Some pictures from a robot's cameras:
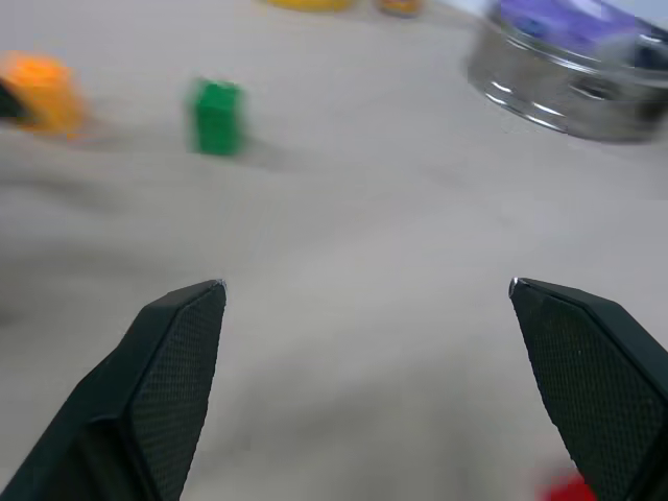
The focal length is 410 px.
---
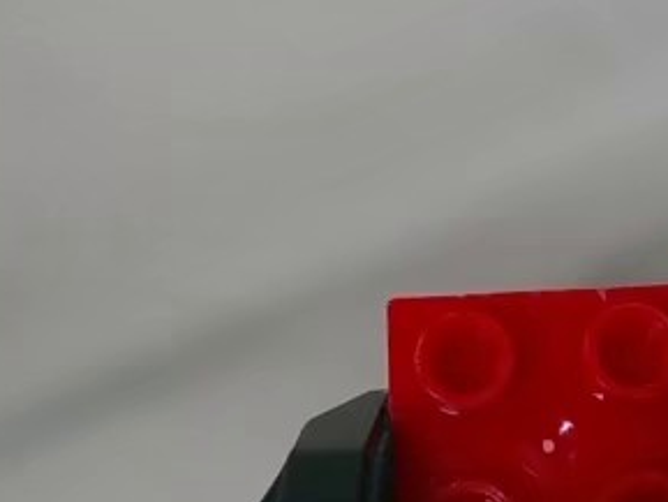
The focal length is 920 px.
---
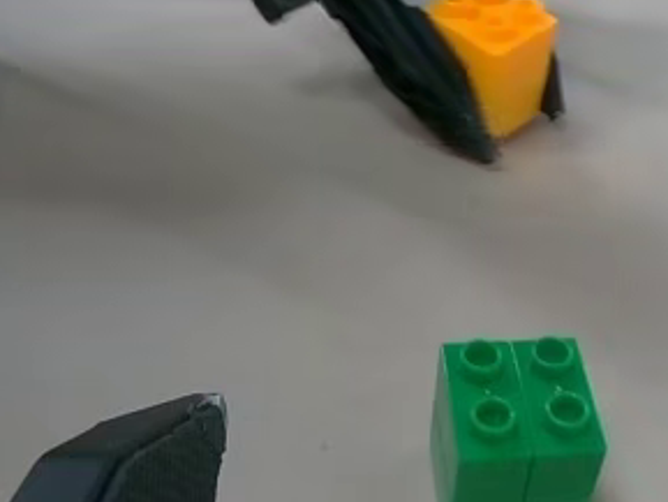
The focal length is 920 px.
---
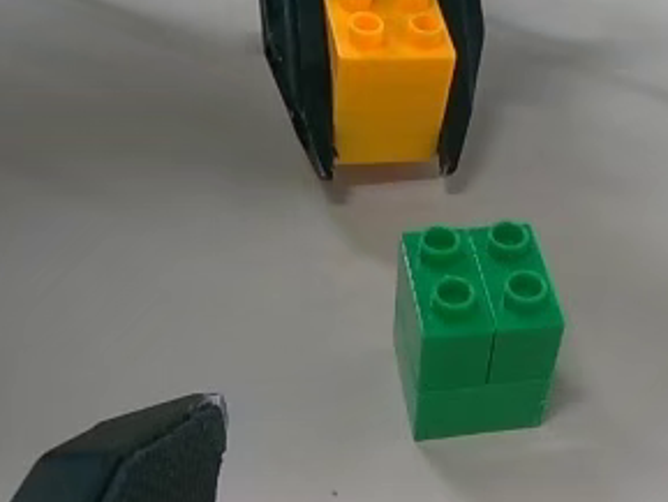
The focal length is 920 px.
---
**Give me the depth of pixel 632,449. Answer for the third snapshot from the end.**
About 78 millimetres.

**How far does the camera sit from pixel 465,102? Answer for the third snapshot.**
About 277 millimetres.

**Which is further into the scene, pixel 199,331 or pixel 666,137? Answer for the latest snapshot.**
Pixel 666,137.

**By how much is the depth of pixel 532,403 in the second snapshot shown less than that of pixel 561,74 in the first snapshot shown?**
299 millimetres.

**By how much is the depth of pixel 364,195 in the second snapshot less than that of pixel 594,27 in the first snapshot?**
259 millimetres.

